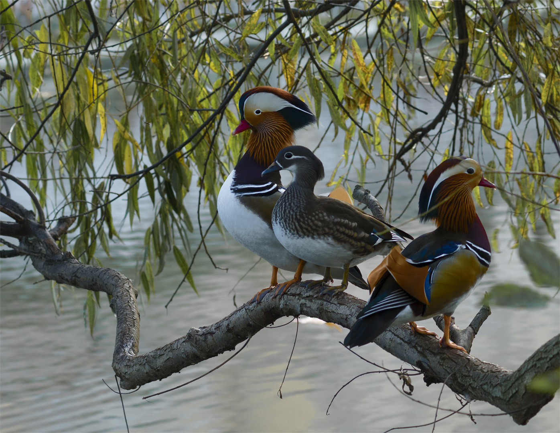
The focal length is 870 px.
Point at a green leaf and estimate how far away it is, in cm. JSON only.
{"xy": [516, 296], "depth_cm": 91.6}
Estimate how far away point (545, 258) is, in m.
0.900
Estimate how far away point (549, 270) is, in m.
0.898
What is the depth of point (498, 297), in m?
0.919
